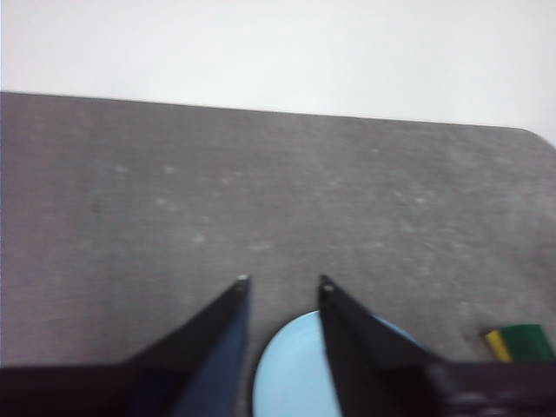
What depth does the camera see the plate at [291, 369] at?
387 millimetres
Give me the direct distance from the plate at [291, 369] to the cloth at [520, 343].
269 millimetres
In this picture, how far from the camera is the cloth at [520, 343]?
450 millimetres
How far into the scene is point [29, 208], counting from the camera?
463 millimetres
From the camera, how far is point [509, 20]?
807 millimetres
How far is point [215, 134] from me, looking through this camera?
686 millimetres
Has point [514, 42] got more than 400 millimetres of space between it and the camera? Return a boolean.
true
